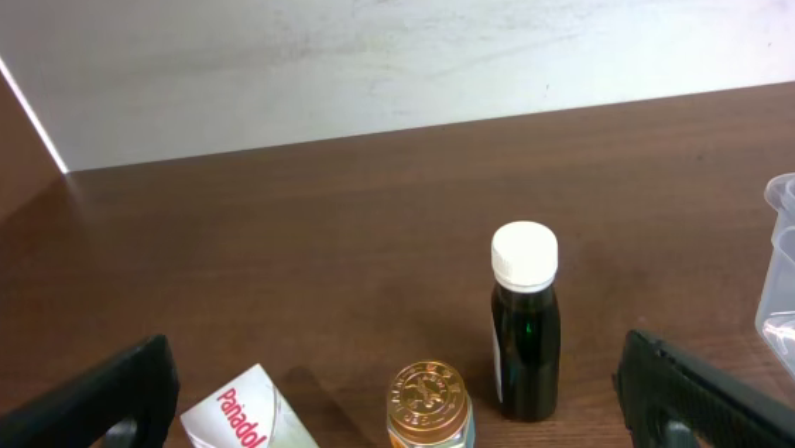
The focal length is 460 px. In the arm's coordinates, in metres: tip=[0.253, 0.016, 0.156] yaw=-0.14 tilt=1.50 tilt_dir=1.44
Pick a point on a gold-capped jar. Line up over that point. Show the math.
Gold-capped jar: at (429, 404)
Spot straight below the gripper: below the image
Offset right in the image ≈ -0.003 m
Offset up in the image ≈ 0.068 m
Image right, in the arm's axes = (cos(yaw), sin(yaw)) = (cos(-0.14), sin(-0.14)) = (0.990, -0.140)
Image up, in the arm's axes = (-sin(yaw), cos(yaw)) = (0.140, 0.990)
Move = offset right × image right + offset up × image up = -0.003 × (0.990, -0.140) + 0.068 × (0.140, 0.990) = (0.007, 0.068) m
Goal = tip + move = (0.253, 0.016) + (0.007, 0.068) = (0.260, 0.084) m
Length of the move = √(0.007² + 0.068²) = 0.068 m
Lined up already (within 0.02 m)? 0.068 ≥ 0.02, so no
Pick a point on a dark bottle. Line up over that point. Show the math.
Dark bottle: at (523, 245)
Spot straight below the gripper: below the image
Offset right in the image ≈ 0.049 m
Offset up in the image ≈ 0.105 m
Image right, in the arm's axes = (cos(yaw), sin(yaw)) = (cos(-0.14), sin(-0.14)) = (0.990, -0.140)
Image up, in the arm's axes = (-sin(yaw), cos(yaw)) = (0.140, 0.990)
Move = offset right × image right + offset up × image up = 0.049 × (0.990, -0.140) + 0.105 × (0.140, 0.990) = (0.063, 0.097) m
Goal = tip + move = (0.253, 0.016) + (0.063, 0.097) = (0.316, 0.113) m
Length of the move = √(0.063² + 0.097²) = 0.116 m
Lined up already (within 0.02 m)? 0.116 ≥ 0.02, so no
